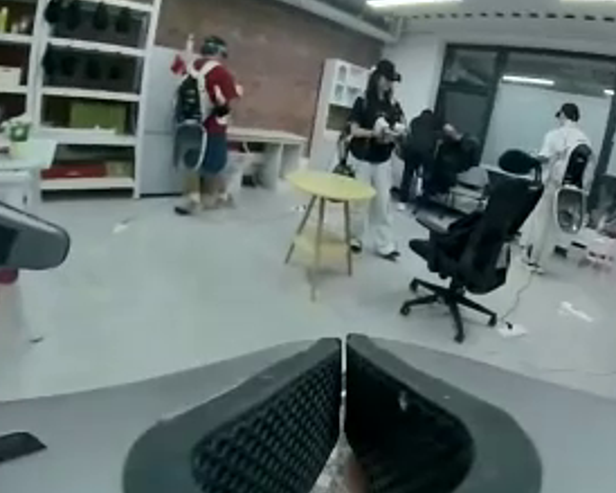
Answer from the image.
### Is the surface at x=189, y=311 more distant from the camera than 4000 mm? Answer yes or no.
no

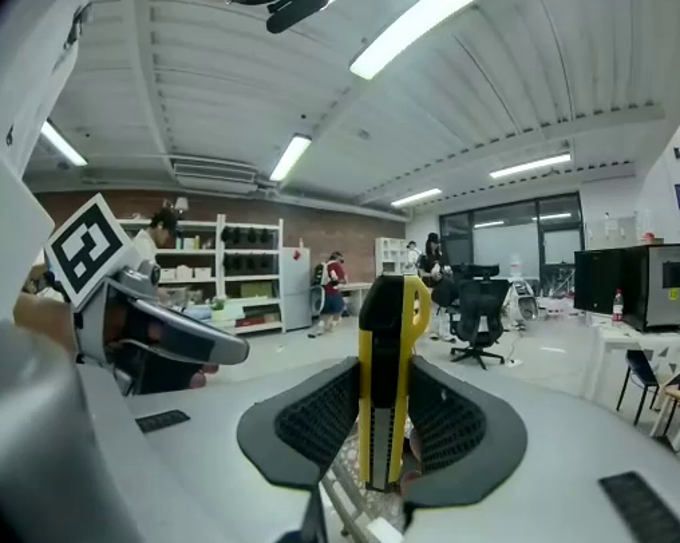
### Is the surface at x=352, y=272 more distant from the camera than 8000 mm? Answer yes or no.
no

